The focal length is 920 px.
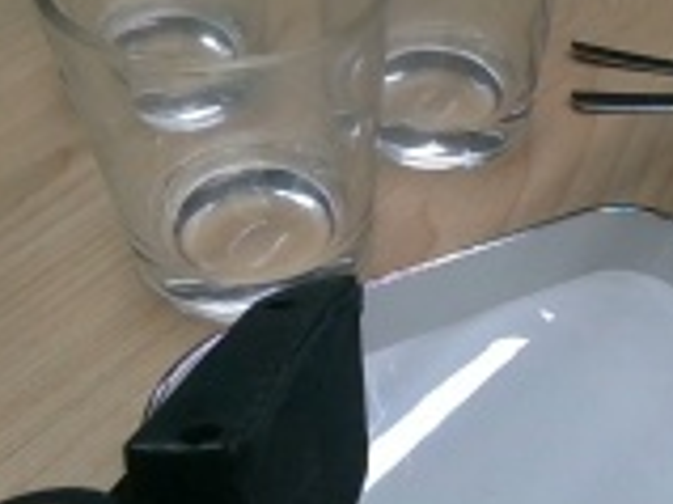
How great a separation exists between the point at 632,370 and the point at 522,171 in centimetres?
8.6

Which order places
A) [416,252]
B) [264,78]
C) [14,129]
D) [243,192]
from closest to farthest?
[264,78], [243,192], [416,252], [14,129]

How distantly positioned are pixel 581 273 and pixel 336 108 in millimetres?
87

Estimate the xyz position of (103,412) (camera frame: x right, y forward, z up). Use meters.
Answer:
(-0.053, 0.233, -0.038)

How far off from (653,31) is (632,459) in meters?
0.200

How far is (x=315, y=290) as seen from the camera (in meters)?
0.089

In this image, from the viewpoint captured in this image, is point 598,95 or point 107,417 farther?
point 598,95

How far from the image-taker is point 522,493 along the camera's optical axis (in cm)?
20.5

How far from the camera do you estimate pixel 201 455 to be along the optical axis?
66 millimetres

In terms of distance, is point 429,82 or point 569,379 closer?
point 569,379

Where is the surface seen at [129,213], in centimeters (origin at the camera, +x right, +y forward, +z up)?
(-4.7, 23.2, 0.9)

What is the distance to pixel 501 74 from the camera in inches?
10.55

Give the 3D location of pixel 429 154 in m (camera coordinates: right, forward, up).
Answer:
(0.029, 0.287, 0.030)

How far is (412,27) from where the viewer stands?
0.252 meters

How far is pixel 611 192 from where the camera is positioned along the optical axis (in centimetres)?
28.1

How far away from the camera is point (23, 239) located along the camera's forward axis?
274 mm

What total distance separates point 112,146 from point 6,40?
0.146m

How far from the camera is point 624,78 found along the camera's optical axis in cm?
32.4

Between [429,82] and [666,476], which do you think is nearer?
[666,476]

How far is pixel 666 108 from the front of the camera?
311mm

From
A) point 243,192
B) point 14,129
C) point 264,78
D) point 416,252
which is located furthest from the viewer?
point 14,129

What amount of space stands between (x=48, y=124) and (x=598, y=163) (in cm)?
17.1
